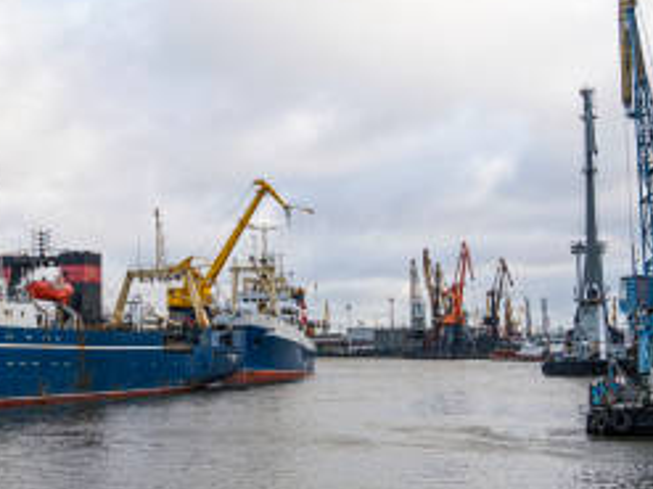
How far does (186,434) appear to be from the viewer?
47.7 meters

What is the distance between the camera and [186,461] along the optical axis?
122 ft

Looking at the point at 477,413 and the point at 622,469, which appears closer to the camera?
the point at 622,469

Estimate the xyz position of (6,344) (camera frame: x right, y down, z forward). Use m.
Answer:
(-20.23, 6.41, 59.51)

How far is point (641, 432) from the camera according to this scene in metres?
44.4

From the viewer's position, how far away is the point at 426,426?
176 ft

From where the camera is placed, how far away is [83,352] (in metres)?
68.3

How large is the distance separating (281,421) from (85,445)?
16.6m

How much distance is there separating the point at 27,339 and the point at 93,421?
424 inches

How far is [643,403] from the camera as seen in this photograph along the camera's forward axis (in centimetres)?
4499

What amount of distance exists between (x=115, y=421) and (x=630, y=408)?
90.7 ft

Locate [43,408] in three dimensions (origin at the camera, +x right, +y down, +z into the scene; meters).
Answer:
(-18.87, 10.98, 62.91)

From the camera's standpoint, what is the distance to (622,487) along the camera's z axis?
3055 centimetres

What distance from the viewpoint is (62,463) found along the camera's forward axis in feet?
117

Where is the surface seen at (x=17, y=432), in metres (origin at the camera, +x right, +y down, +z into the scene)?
(-15.34, 9.34, 46.69)

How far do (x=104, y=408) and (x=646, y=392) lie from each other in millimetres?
35832

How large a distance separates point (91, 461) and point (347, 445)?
12.3 metres

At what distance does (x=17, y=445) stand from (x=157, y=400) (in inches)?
1367

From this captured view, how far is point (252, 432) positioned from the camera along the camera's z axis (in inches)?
1944
